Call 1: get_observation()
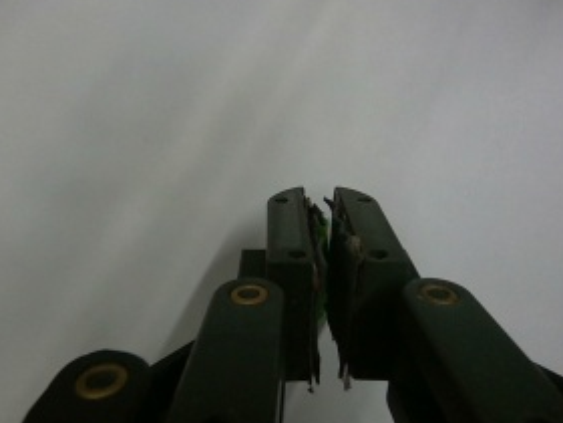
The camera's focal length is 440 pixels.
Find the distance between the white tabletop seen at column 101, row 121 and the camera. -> Approximately 0.128 m.
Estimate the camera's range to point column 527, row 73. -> It's 0.144 m away.
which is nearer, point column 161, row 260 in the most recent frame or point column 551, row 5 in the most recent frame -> It's point column 161, row 260 in the most recent frame.
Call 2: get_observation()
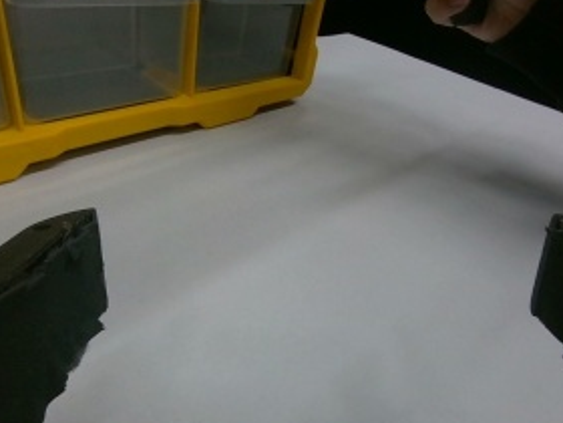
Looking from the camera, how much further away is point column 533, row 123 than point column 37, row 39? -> Roughly 0.265 m farther from the camera.
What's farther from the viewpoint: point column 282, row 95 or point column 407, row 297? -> Point column 282, row 95 is further away.
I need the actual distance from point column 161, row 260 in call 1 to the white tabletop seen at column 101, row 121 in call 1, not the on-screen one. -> About 0.047 m.
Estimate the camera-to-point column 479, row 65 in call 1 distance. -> It's 0.143 m away.
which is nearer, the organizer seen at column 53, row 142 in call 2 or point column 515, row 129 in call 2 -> The organizer seen at column 53, row 142 in call 2 is nearer the lens.
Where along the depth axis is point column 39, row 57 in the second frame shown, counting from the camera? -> I'd estimate 0.238 m.
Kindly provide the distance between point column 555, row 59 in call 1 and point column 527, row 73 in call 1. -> They're about 0.013 m apart.
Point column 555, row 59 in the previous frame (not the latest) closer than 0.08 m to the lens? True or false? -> false
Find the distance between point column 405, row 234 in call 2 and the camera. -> That's 0.278 m.
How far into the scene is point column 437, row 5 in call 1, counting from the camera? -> Point column 437, row 5 in call 1 sits about 0.151 m away.
